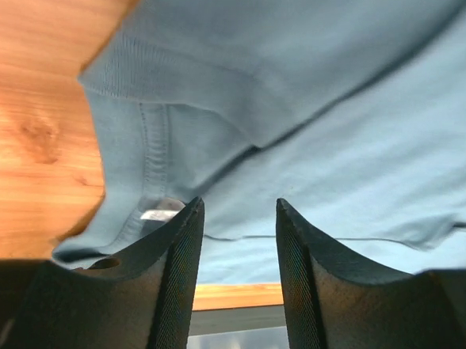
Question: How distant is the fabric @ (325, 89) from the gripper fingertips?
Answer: 6.5 centimetres

